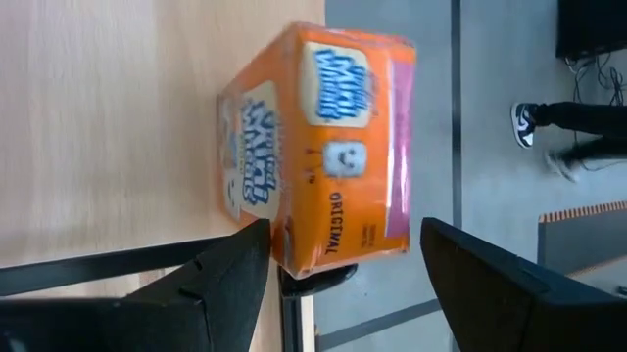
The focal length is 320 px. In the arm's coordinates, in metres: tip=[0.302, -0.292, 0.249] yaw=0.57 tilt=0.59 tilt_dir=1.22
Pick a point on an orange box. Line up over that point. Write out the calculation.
Orange box: at (314, 130)
Going straight down, the gripper lands at: (349, 229)
Gap right in the image ≈ -0.021 m
Gap up in the image ≈ 0.030 m
Image right, in the arm's axes = (cos(yaw), sin(yaw)) = (cos(0.57), sin(0.57)) = (0.842, 0.540)
Image up, in the arm's axes = (-sin(yaw), cos(yaw)) = (-0.540, 0.842)
Move = gap right × image right + gap up × image up = -0.021 × (0.842, 0.540) + 0.030 × (-0.540, 0.842) = (-0.034, 0.014) m
Goal = tip + move = (0.302, -0.292) + (-0.034, 0.014) = (0.268, -0.278) m
Length of the move = √((-0.034)² + 0.014²) = 0.037 m
Lined up before the move (within 0.02 m)? 0.037 ≥ 0.02, so no
